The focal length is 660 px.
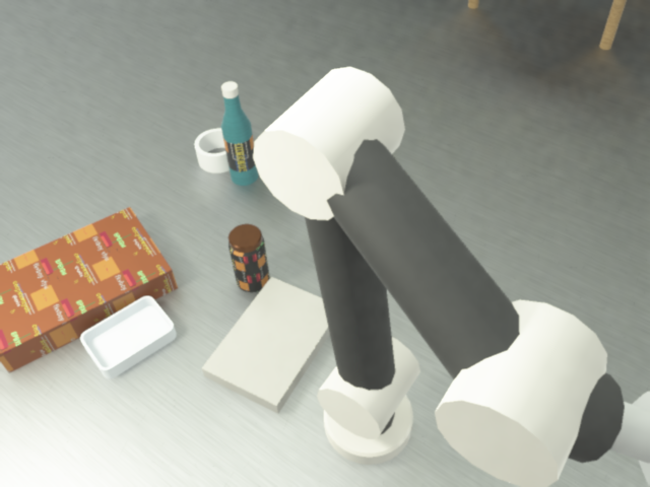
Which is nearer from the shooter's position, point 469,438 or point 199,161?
point 469,438

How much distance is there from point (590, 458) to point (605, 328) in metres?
0.654

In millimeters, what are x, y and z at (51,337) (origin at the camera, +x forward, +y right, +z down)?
(1122, -465, 159)

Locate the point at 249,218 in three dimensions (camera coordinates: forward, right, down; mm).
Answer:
(1342, -154, -51)

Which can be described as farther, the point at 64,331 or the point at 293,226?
the point at 293,226

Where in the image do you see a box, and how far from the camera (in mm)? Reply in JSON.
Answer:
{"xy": [270, 345], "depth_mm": 1106}

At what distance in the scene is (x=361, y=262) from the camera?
716mm

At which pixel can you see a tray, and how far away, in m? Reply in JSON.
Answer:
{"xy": [128, 337], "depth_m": 1.156}

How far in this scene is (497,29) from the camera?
5.830 ft

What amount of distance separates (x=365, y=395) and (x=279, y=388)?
0.215 metres

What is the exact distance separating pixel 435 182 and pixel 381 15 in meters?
0.684

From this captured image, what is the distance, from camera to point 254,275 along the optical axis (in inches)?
46.21

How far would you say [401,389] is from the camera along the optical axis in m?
0.915

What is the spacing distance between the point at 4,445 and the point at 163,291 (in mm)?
354

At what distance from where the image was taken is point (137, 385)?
109.6cm

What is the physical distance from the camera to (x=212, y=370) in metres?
1.077

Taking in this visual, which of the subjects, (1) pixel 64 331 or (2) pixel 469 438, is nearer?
(2) pixel 469 438

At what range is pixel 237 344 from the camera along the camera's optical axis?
3.640ft

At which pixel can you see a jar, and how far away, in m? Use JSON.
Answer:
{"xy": [249, 258], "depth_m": 1.137}

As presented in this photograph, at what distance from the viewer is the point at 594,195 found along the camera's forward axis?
1.352 m
